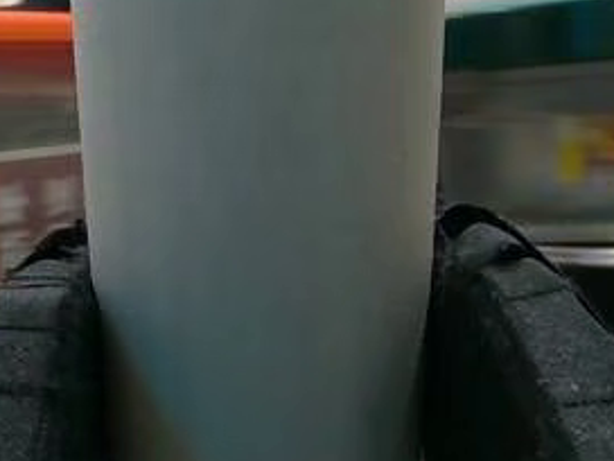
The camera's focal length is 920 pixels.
**Question:** The spot at pixel x=606, y=450 is how far from the camera (centimetres)?
**Answer:** 6.5

**Question:** The spot at pixel x=100, y=16 is how far from the camera (centimetres)?
**Answer:** 7.5

**Question:** The spot at pixel x=344, y=163 is how far from the camera (centimetres)?
**Answer:** 7.5

**Question:** The spot at pixel x=387, y=367 is how far from the camera (centimetres)?
**Answer:** 8.4

**Question:** The spot at pixel x=409, y=46 is how far from the camera (centimetres)?
**Answer:** 7.6

**Question:** The spot at pixel x=305, y=184 is how far from the camera (centimetres)?
**Answer:** 7.4

**Question:** what is distance of the spot at pixel x=186, y=209 to the camera
Answer in centimetres.
**Answer:** 7.5

